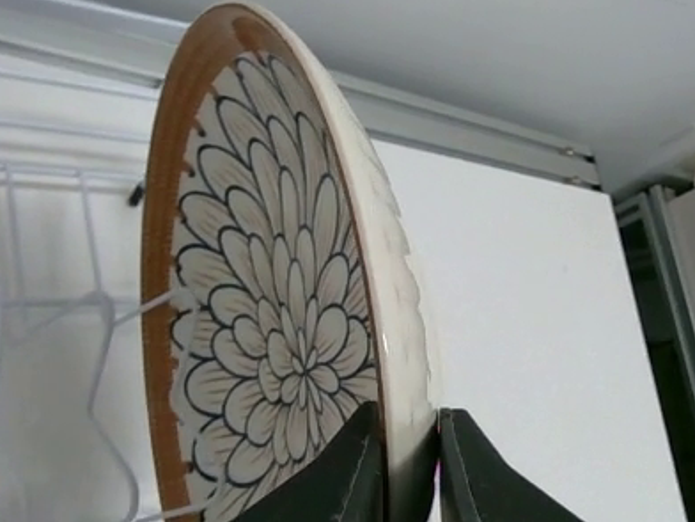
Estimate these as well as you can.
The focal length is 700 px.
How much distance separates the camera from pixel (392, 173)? 0.476 meters
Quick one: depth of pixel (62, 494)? 0.301 meters
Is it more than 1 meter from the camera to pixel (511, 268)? no
